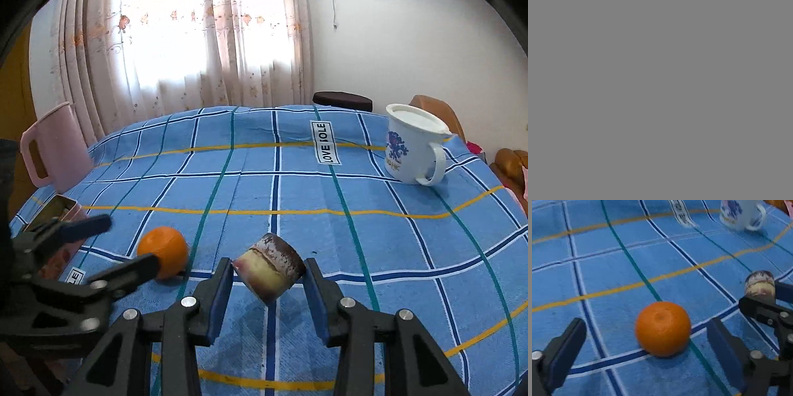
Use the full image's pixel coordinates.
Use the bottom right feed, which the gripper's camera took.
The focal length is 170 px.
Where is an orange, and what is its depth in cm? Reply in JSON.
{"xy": [662, 328], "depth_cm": 12.1}
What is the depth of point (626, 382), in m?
0.116
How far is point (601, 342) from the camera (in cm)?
14.2
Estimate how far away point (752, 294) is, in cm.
12.9
